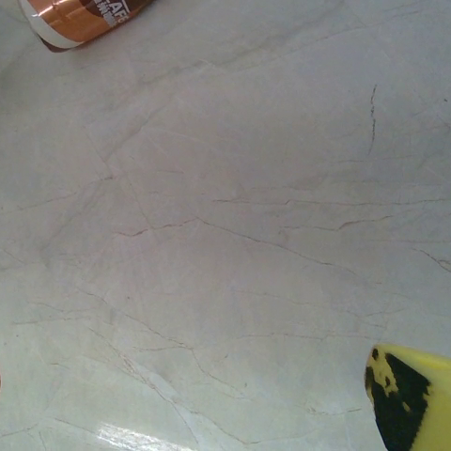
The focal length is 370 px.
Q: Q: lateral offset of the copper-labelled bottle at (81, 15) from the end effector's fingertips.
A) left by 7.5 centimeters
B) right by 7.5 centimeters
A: A
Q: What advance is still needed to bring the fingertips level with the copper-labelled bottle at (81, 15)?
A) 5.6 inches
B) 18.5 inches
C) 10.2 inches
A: C
